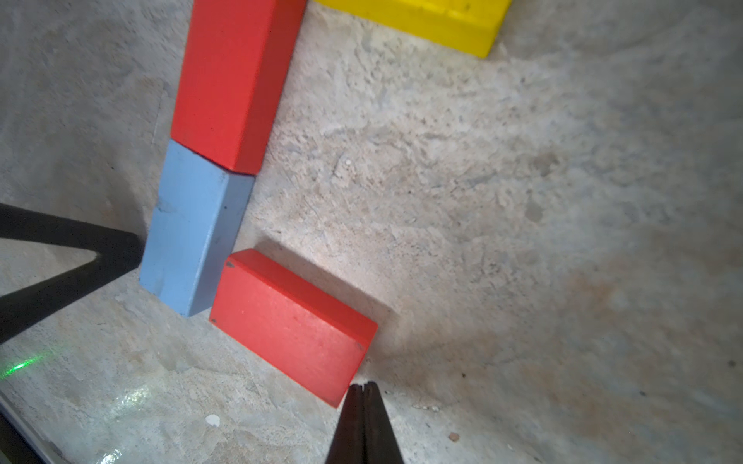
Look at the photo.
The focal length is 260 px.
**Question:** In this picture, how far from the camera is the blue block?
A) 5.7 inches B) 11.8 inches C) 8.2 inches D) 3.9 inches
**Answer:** D

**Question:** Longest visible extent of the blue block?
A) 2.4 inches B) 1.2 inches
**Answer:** A

